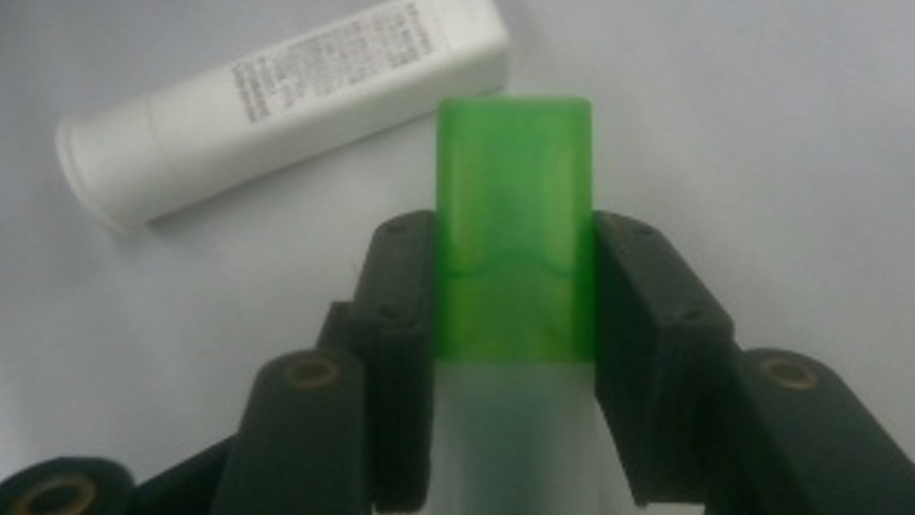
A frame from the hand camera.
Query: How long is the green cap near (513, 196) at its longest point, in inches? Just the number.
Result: 1.3
